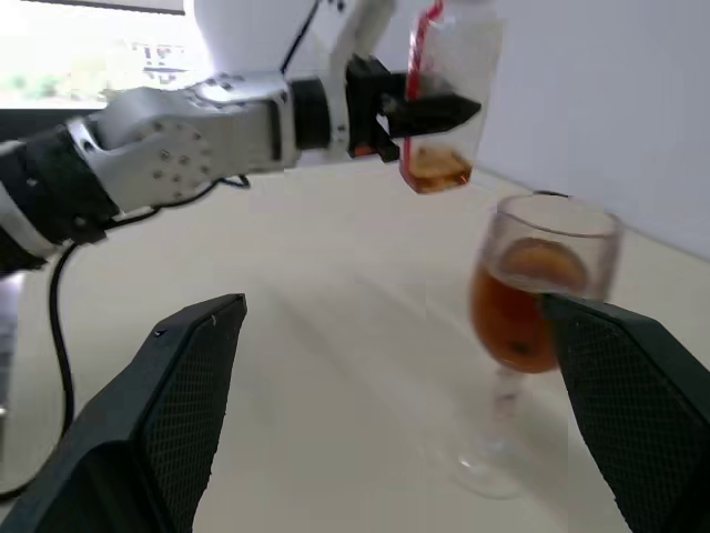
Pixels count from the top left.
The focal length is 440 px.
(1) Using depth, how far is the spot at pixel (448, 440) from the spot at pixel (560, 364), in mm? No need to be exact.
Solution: 207 millimetres
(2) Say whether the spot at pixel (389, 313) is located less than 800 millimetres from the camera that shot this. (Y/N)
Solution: Y
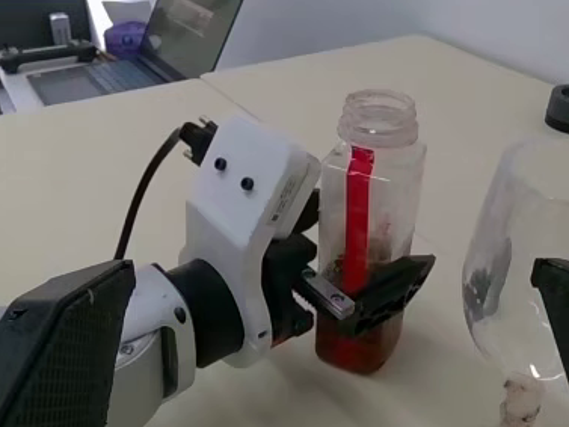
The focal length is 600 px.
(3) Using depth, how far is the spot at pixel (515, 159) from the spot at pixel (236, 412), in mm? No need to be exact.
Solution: 191 millimetres
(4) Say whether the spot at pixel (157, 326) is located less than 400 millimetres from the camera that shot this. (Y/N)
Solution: Y
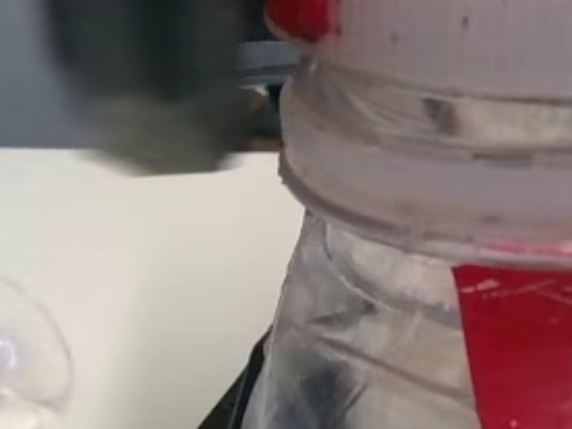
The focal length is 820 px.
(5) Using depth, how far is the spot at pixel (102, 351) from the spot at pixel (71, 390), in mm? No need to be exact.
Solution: 28 millimetres
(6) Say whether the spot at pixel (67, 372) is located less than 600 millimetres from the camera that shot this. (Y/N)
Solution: Y
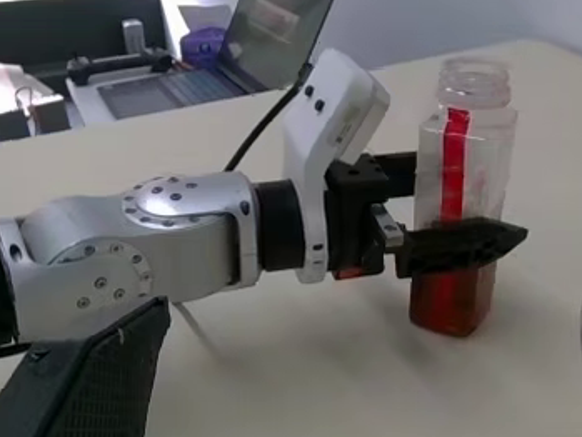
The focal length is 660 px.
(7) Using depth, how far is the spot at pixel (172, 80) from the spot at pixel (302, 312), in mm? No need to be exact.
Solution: 675 millimetres
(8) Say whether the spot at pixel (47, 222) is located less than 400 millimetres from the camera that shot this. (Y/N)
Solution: Y
